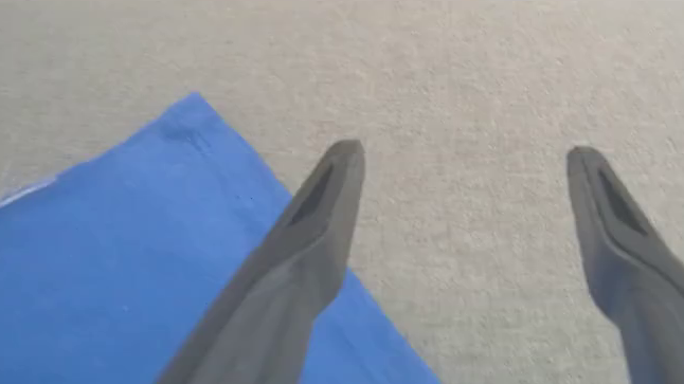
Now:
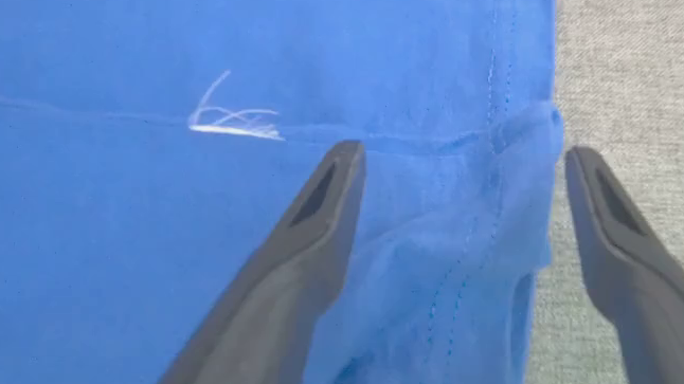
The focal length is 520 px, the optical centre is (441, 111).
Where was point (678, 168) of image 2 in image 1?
[511, 242]
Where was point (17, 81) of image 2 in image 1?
[71, 206]
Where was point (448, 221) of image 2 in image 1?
[368, 274]
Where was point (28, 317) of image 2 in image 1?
[66, 361]
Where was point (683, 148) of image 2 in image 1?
[514, 231]
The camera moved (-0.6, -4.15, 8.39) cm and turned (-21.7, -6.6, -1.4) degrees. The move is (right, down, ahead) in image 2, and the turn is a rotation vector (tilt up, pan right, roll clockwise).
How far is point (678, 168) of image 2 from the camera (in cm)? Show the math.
In image 1: (511, 242)
Lens distortion: small
Corrected for the turn = (511, 242) rotated by (21.7, 6.6, 1.4) degrees = (571, 45)
Disparity in y = 45 - 168 = -123 px
Pixels from centre = 45 - 111 = -66 px
Depth = (focal length × move down - pixels from centre × move ahead) / disparity = (520 × (-4.15) - (-66) × 8.39) / (-123) = (-2158 - (-553.74)) / (-123) = -1604.26 / (-123) = 13.0 cm
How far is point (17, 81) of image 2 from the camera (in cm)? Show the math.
In image 1: (71, 206)
Lens distortion: too large to triangulate
Depth by eye ≈ 15.1 cm
